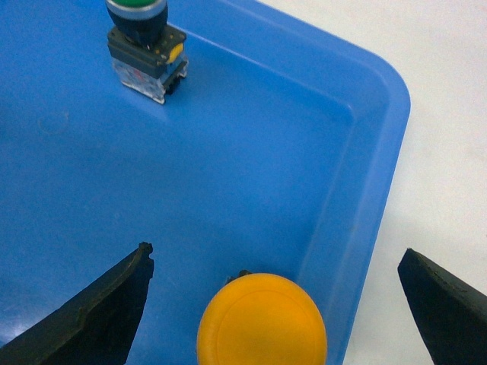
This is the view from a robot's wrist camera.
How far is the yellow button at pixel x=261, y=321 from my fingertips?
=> 2.1 centimetres
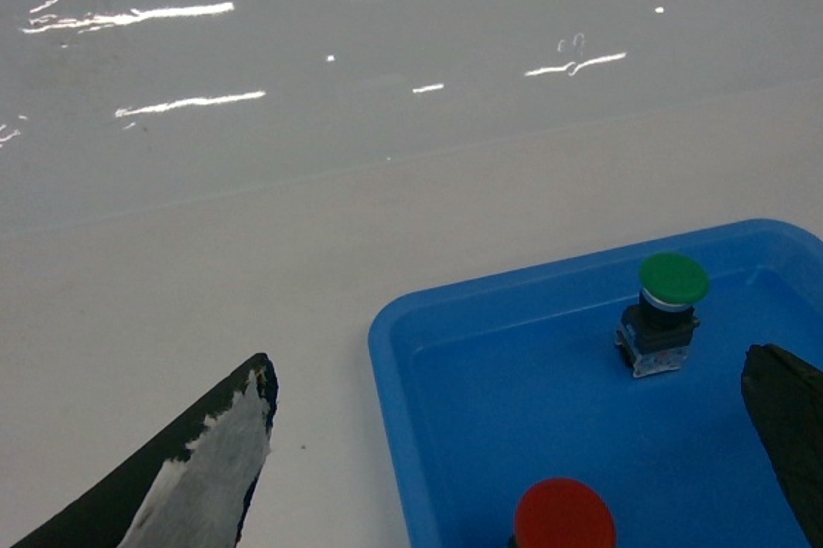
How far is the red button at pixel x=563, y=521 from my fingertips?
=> 14.2 centimetres
